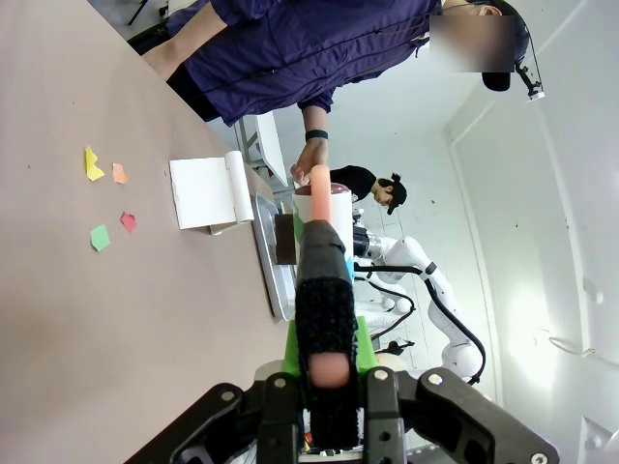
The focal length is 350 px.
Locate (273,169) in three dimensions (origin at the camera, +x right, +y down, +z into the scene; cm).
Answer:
(-20.2, -37.7, 158.9)

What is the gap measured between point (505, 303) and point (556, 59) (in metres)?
2.470

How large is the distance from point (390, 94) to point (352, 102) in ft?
1.321

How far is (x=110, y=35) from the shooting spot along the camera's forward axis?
31.5cm

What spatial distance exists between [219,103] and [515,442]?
854 millimetres

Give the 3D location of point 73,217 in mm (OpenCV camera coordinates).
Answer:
(-206, -28, 247)

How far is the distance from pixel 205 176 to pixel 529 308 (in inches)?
125.02

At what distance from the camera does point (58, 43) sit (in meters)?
0.221

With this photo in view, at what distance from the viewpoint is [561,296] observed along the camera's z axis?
7.286 ft

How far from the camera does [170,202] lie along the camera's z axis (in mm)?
449

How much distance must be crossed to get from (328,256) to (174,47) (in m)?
0.707

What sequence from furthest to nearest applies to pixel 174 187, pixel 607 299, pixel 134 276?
pixel 607 299 → pixel 174 187 → pixel 134 276

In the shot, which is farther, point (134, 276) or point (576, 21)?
point (576, 21)

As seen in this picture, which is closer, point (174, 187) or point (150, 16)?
point (174, 187)

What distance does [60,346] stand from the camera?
202mm

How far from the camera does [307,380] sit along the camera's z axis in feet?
0.341

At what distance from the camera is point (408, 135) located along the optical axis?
413.7 centimetres

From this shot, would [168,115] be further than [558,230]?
No

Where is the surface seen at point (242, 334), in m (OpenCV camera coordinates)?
(-0.139, 0.158, 0.629)

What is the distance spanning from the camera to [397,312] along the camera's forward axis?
238.9 cm

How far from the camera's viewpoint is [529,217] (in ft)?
8.348

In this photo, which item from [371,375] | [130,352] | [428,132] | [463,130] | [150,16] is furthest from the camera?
[428,132]

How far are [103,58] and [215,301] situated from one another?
38.8 cm
